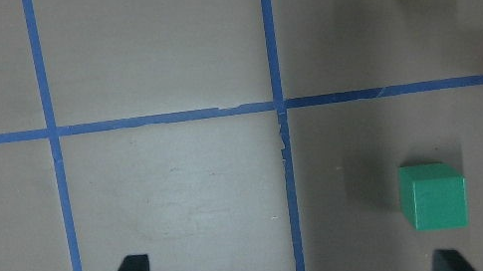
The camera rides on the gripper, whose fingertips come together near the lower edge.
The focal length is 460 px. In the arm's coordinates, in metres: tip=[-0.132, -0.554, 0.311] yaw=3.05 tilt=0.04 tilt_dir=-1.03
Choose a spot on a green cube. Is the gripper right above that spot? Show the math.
Green cube: pixel (431, 188)
Spot straight below the gripper: (273, 127)
Error right in the image ≈ 0.145 m
Error up in the image ≈ -0.053 m
Image right, in the arm's axes = (cos(yaw), sin(yaw)) = (cos(3.05), sin(3.05)) = (-0.996, 0.091)
Image up, in the arm's axes = (-sin(yaw), cos(yaw)) = (-0.091, -0.996)
Move = error right × image right + error up × image up = 0.145 × (-0.996, 0.091) + (-0.053) × (-0.091, -0.996) = (-0.140, 0.066) m
New position = tip + move = (-0.132, -0.554) + (-0.140, 0.066) = (-0.272, -0.488) m
Length of the move = √((-0.140)² + 0.066²) = 0.155 m
Lined up (within 0.02 m)? 0.155 ≥ 0.02, so no
